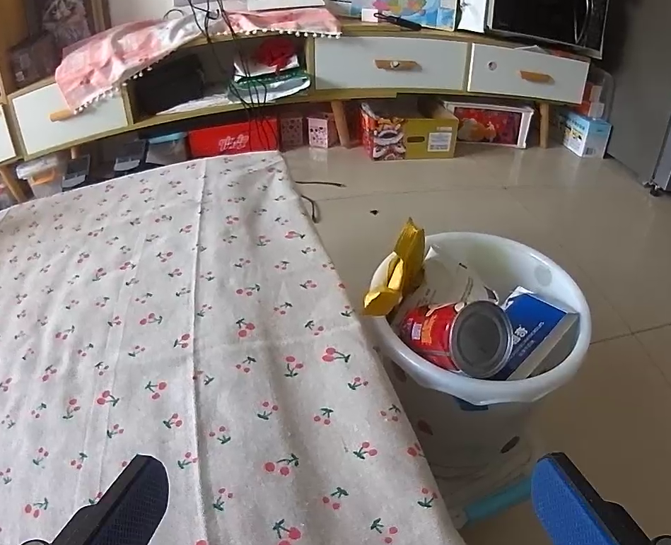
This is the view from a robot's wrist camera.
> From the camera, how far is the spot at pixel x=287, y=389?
Approximately 26.2 centimeters
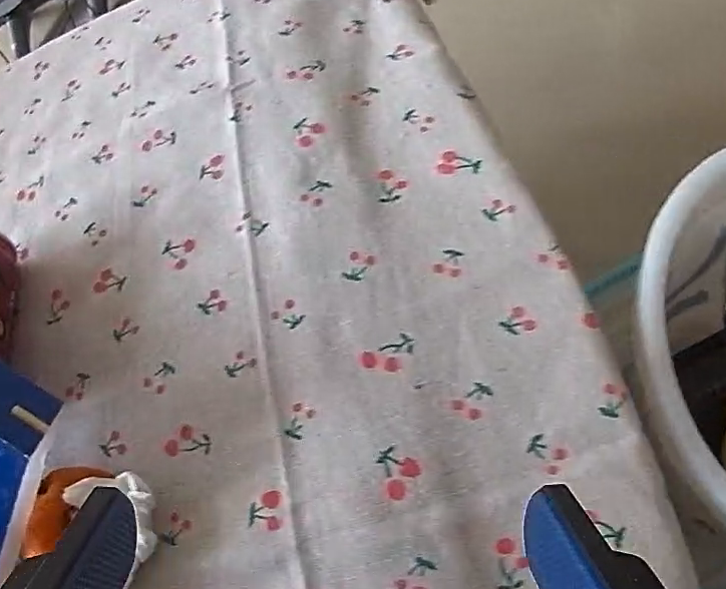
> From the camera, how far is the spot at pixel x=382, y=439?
Approximately 20.0 centimeters
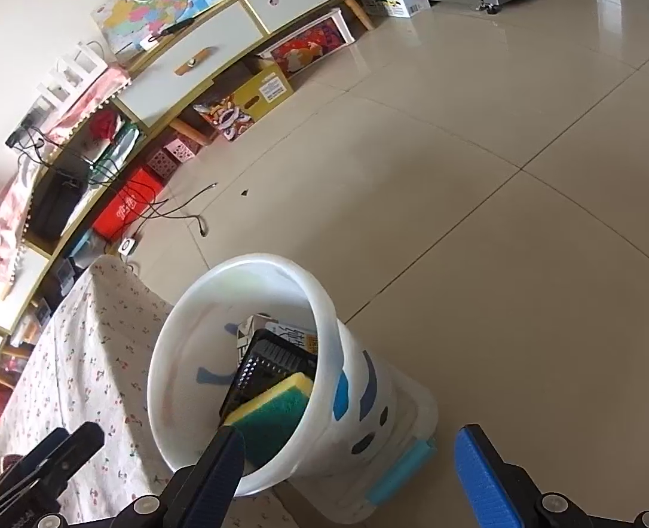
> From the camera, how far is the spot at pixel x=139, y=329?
Approximately 43.6 centimeters
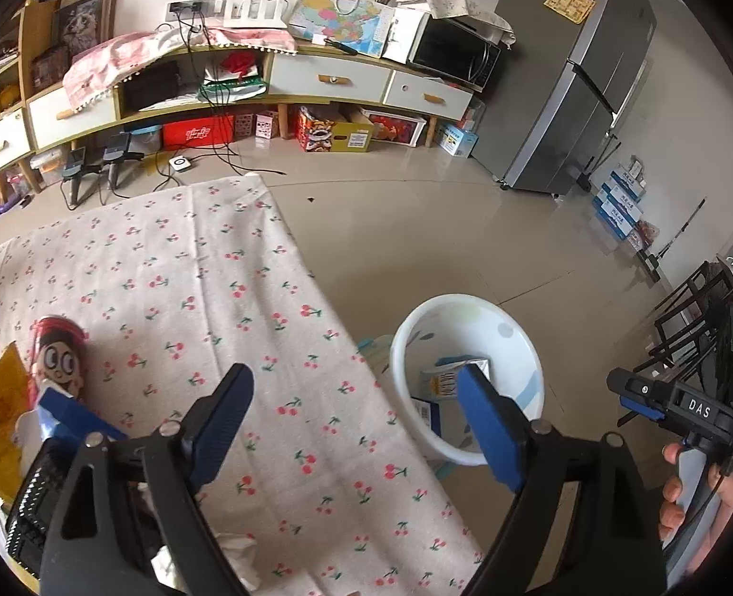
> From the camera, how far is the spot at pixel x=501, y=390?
Approximately 34.4 centimeters
